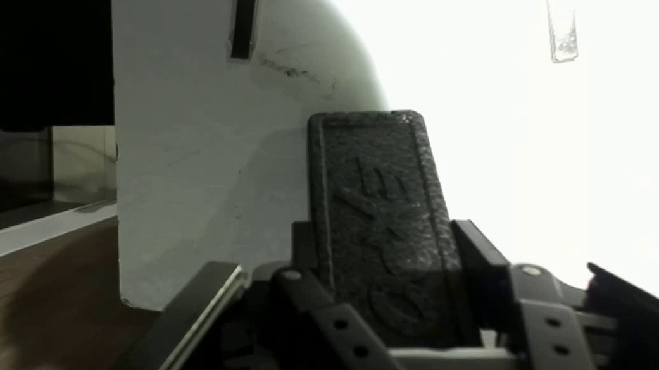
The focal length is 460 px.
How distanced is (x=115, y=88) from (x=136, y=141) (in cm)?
3.2

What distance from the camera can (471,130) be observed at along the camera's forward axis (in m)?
0.22

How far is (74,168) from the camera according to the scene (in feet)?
4.30

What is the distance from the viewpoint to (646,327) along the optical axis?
0.11 meters

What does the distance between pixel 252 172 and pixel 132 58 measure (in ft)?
0.30

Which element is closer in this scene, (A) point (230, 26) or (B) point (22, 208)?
(A) point (230, 26)

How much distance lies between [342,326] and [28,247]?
93.0 centimetres

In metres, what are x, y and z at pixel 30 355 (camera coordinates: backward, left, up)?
(-0.470, 0.317, -0.181)

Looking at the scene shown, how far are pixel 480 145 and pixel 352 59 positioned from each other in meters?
0.07

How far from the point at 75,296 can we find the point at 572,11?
26.04 inches

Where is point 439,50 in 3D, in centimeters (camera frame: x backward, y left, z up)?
(-21.9, -5.0, 6.2)

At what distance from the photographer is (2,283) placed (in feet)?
2.14

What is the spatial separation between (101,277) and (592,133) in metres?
0.71

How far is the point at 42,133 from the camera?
51.43 inches

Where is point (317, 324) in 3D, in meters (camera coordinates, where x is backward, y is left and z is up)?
(-0.094, 0.003, -0.029)

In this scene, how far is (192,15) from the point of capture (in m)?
0.24

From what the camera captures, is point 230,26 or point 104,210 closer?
point 230,26

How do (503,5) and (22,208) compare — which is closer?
(503,5)

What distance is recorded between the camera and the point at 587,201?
213 millimetres

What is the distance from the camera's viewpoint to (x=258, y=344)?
0.12m

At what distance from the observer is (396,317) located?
0.455ft
